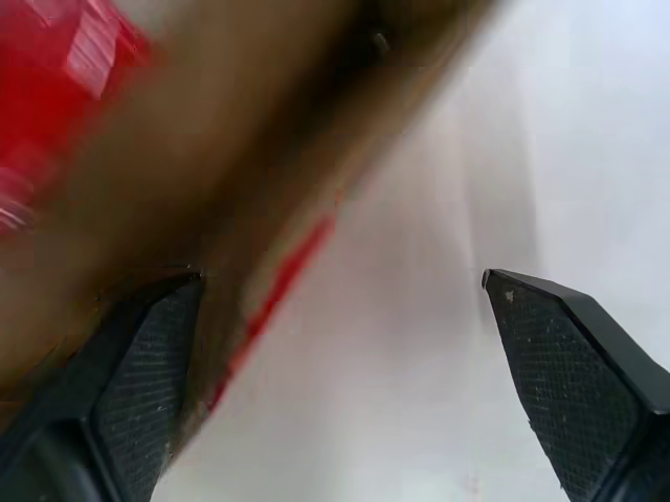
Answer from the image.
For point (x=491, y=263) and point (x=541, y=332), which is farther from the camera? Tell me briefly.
Comparing how far point (x=491, y=263) and point (x=541, y=332) are from the camera, the farther is point (x=491, y=263).
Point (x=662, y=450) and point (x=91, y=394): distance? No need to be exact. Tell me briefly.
As the crow flies, point (x=662, y=450) to point (x=91, y=394) is 3 inches.
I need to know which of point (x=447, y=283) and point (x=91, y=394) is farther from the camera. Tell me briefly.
Between point (x=447, y=283) and point (x=91, y=394), the more distant from the lens is point (x=447, y=283).
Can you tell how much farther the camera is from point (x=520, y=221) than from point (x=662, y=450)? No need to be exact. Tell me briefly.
The additional distance from the camera to point (x=520, y=221), beyond point (x=662, y=450), is 2 inches.
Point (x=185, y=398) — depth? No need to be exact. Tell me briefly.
Point (x=185, y=398) sits 3 inches from the camera.
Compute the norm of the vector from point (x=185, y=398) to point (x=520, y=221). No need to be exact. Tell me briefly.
A straight line from point (x=185, y=398) to point (x=520, y=221) would be 4 inches long.
